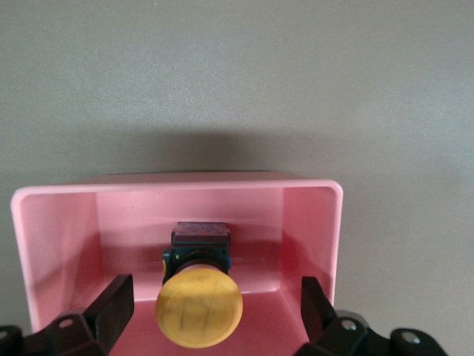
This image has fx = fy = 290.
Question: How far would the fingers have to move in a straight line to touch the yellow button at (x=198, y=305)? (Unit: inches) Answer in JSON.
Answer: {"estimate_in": 1.7}

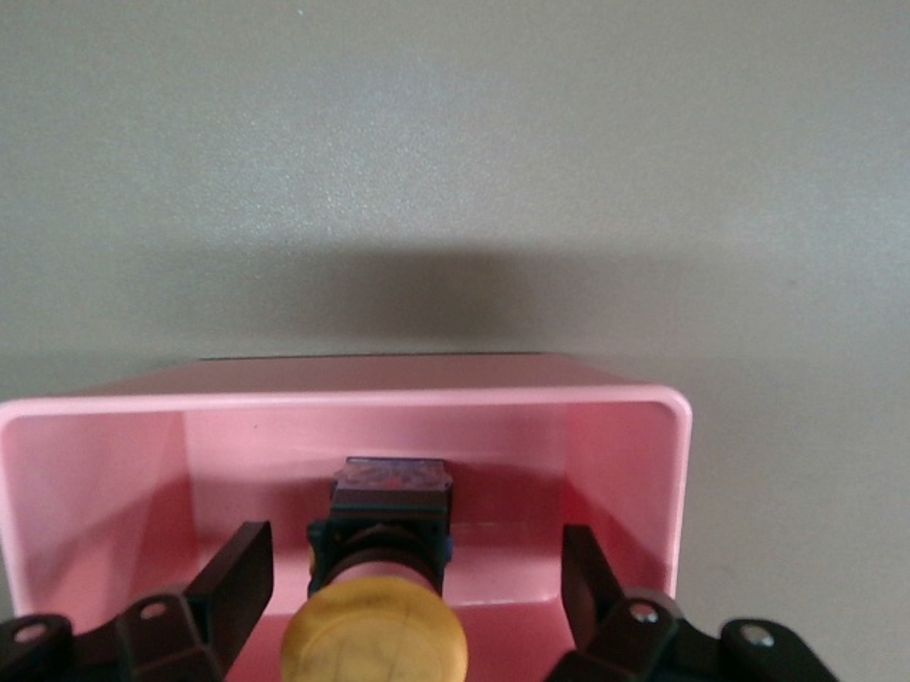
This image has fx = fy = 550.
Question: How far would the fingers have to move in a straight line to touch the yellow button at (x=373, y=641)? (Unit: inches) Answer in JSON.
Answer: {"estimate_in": 2.3}

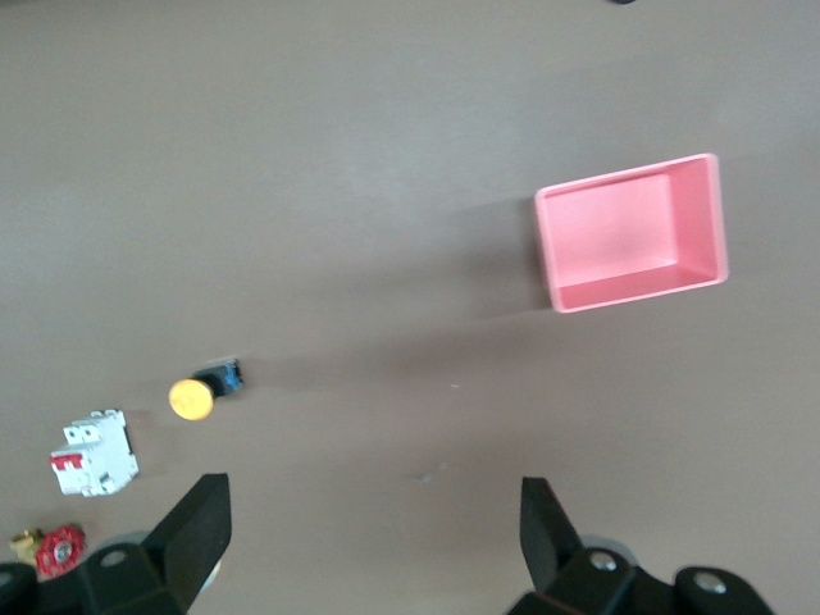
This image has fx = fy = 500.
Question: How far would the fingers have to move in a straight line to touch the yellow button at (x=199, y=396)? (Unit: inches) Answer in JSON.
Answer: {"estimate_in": 13.5}

